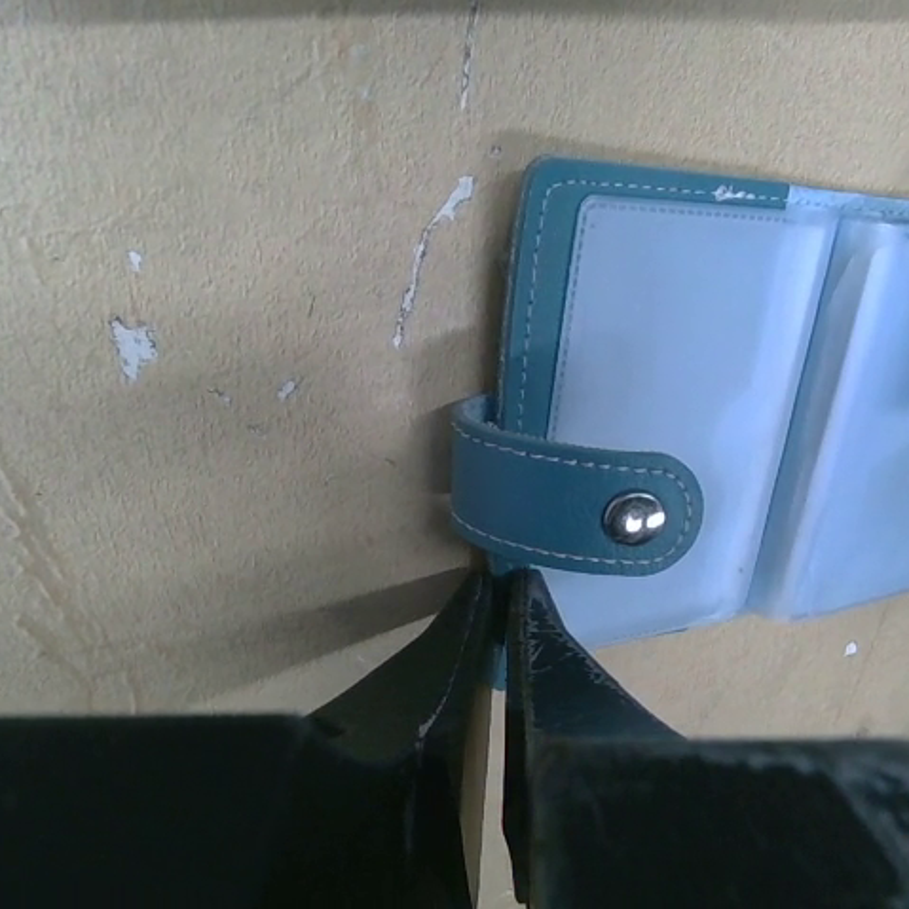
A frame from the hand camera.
Work out how far the wallet at (752, 371) is from the camera's viewpoint. Use cm. Number only.

15.1

how far left or right do the fingers have to go to be in line with the wallet at (752, 371)
Use cm. Number only. Count right as positive.

5.1

